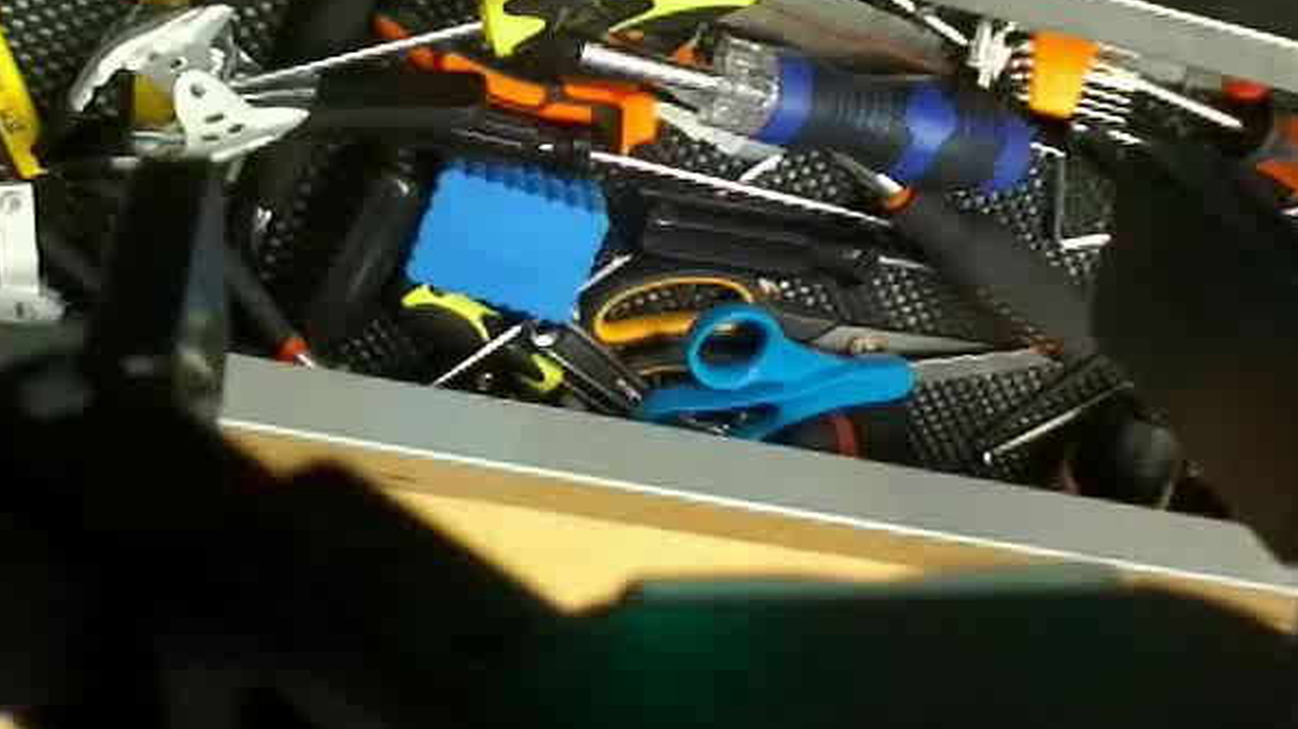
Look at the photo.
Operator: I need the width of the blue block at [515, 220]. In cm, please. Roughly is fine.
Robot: I'd say 6 centimeters.
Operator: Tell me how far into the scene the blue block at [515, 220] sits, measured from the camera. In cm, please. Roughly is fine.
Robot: 57 centimeters, roughly.
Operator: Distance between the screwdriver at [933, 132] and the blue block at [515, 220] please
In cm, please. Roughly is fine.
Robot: Just about 15 centimeters.
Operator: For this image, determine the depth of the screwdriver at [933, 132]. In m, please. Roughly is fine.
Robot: Depth: 0.57 meters.
